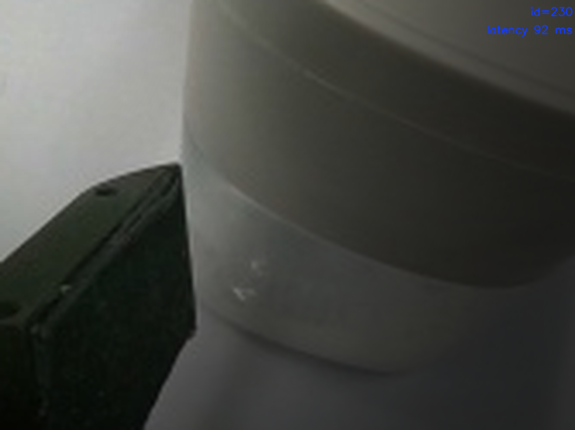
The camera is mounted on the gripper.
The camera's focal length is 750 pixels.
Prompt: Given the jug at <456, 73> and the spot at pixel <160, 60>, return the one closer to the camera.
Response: the jug at <456, 73>

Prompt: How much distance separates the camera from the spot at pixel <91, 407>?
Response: 7.7 centimeters

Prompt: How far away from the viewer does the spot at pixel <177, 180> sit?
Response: 10.0 centimeters

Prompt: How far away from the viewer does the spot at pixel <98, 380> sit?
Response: 7.8 centimeters

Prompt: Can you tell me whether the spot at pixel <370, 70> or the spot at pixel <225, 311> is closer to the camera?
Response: the spot at pixel <370, 70>

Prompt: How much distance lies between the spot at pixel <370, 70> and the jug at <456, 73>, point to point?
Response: 1.0 centimeters

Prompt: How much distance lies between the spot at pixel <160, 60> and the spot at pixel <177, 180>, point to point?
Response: 11.2 centimeters

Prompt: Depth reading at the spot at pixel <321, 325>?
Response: 15.8 centimeters

